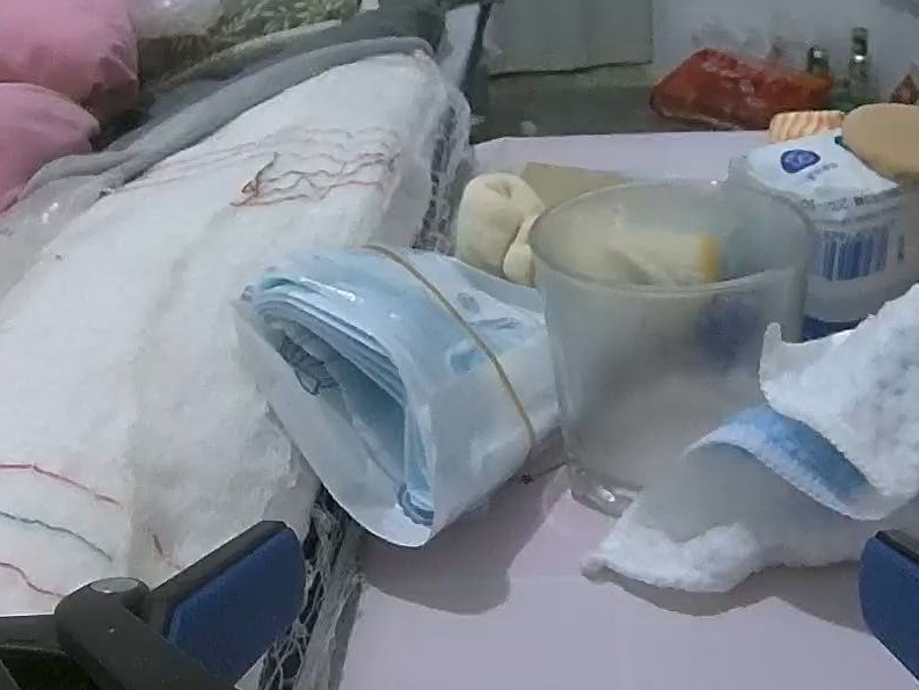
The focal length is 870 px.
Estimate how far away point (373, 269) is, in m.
0.244
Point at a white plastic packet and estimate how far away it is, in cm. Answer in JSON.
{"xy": [408, 369], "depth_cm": 21.2}
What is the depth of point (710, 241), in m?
0.261
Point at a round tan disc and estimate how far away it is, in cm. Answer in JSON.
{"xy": [898, 139], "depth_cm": 28.0}
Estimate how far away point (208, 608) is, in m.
0.100
